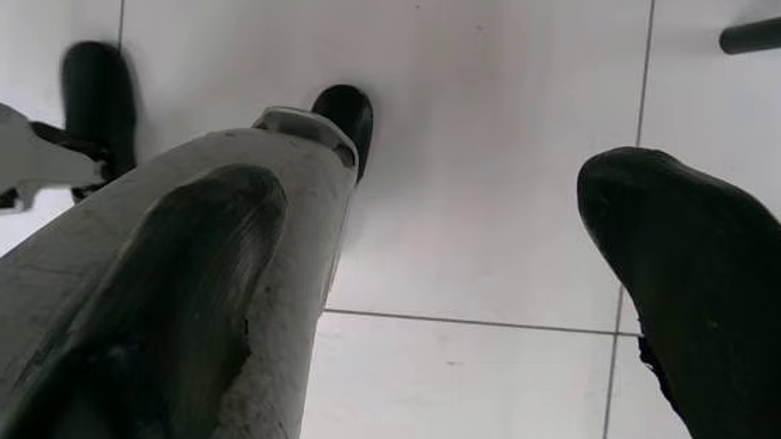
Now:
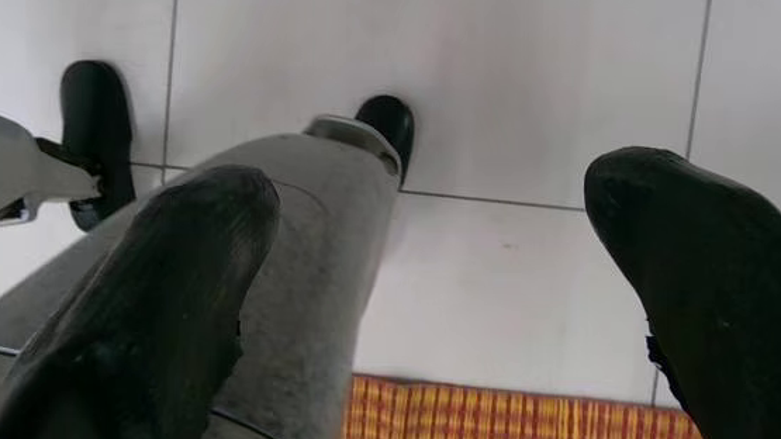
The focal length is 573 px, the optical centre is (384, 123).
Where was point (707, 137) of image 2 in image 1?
hidden
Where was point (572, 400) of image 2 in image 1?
out of view
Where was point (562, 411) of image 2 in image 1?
out of view
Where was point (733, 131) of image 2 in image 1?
hidden
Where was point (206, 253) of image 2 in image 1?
on the gripper
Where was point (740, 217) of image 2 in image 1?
on the gripper
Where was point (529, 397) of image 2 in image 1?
out of view
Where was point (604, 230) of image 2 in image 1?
on the gripper
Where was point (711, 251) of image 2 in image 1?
on the gripper
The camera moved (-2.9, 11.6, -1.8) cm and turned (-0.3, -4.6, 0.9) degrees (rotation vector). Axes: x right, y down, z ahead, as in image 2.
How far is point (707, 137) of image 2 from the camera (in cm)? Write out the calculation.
In image 1: hidden, so can't triangulate
Depth by eye ≈ 58.4 cm
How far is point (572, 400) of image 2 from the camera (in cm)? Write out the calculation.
In image 1: out of view, so can't triangulate
Depth by eye ≈ 62.5 cm
